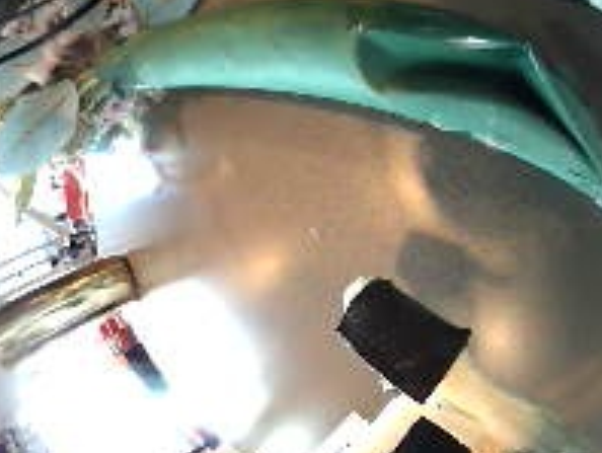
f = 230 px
1. Checking: how far is the round table at [262, 217] from my camera right now, in centimeters?
13.4
2. Checking: how far is the point at [515, 357] from my camera right now, in centimeters?
6.4
3. Checking: how far is the point at [302, 436] from my camera right now, in centimeters?
16.9
4. Checking: how far is the point at [235, 430] from my camera right now, in centimeters?
27.1
5. Checking: how far is the point at [360, 223] from my camera right now, in centimeters?
10.0
6. Checking: how far is the point at [296, 399] from my camera right now, in centimeters?
15.7
7. How far off is the point at [360, 223] from the round table at [262, 217], in centimeters?
5.9
8. What distance is there between the point at [308, 390] and the point at [177, 250], in centimeters?
17.2
